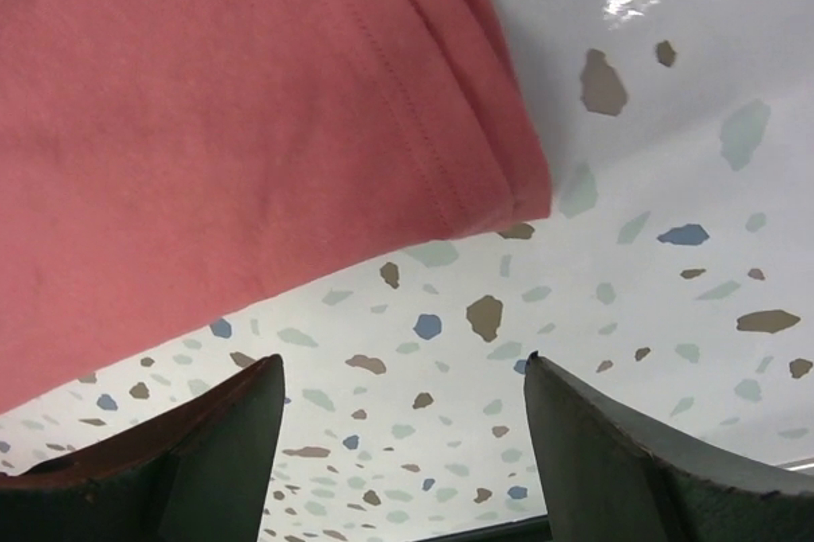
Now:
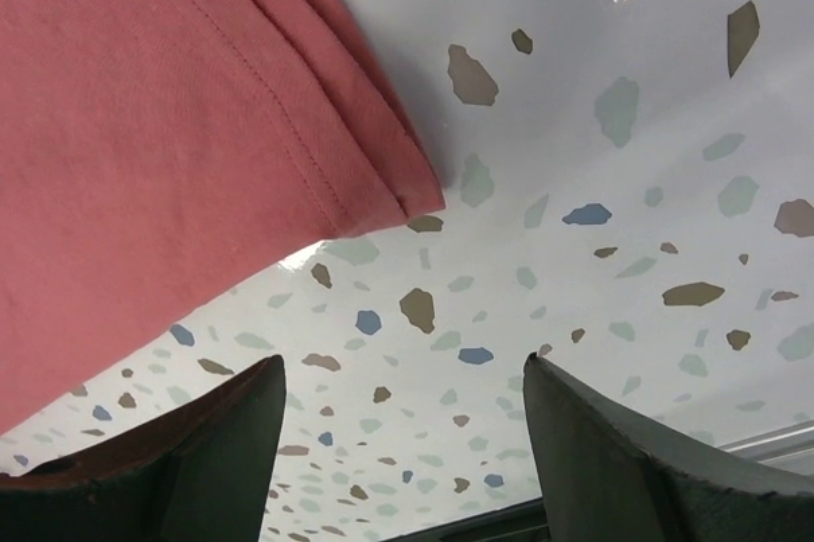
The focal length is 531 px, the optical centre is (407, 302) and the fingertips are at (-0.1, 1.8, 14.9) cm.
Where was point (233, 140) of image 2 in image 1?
[343, 126]
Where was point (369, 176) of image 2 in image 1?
[496, 179]
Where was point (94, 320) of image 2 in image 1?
[134, 304]
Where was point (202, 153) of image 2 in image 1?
[304, 137]
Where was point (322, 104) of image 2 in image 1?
[455, 98]
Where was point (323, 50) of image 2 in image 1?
[463, 41]
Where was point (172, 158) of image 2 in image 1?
[269, 138]
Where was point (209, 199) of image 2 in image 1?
[303, 186]
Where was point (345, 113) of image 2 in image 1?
[478, 111]
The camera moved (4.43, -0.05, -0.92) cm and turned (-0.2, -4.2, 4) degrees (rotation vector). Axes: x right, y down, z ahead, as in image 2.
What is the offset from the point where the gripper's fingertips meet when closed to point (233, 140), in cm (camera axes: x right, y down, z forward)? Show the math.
Same point in image 1: (343, 126)
Lens distortion: small
With the camera's turn undone = (343, 126) rotated by (0.2, 4.2, -4) degrees = (370, 129)
Shift in x = 370 − 233 = 137 px
Pixels from centre = 370 − 407 = -37 px
Depth = (focal length × move right − pixels from centre × move ahead) / shift = (531 × 4.43 − (-37) × (-0.92)) / 137 = (2352.33 − 34.04) / 137 = 2318.29 / 137 = 16.9 cm
Right of the camera = (x − centre x) × depth / focal length = (233 − 407) × 16.9 / 531 = -5.5 cm
Down from the camera = (y − centre y) × depth / focal length = (140 − 302) × 16.9 / 531 = -5.2 cm
Offset = (right, down, depth) − fingertips = (-5.5, -5.2, 16.9) − (-0.1, 1.8, 14.9) = (-5.4, -7.0, 2.0) cm
Would the fingertips close on that exact spot? no
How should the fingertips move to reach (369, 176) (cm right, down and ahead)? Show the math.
Same point in image 1: (496, 179)
Lens distortion: small
With the camera's turn undone = (496, 179) rotated by (0.2, 4.2, -4) degrees = (528, 168)
Shift in x = 528 − 369 = 159 px
Pixels from centre = 528 − 407 = 121 px
Depth = (focal length × move right − pixels from centre × move ahead) / shift = (531 × 4.43 − 121 × (-0.92)) / 159 = (2352.33 − (-111.32)) / 159 = 2463.65 / 159 = 15.5 cm
Right of the camera = (x − centre x) × depth / focal length = (369 − 407) × 15.5 / 531 = -1.1 cm
Down from the camera = (y − centre y) × depth / focal length = (176 − 302) × 15.5 / 531 = -3.7 cm
Offset = (right, down, depth) − fingertips = (-1.1, -3.7, 15.5) − (-0.1, 1.8, 14.9) = (-1.0, -5.5, 0.6) cm
Would the fingertips close on that exact spot? no
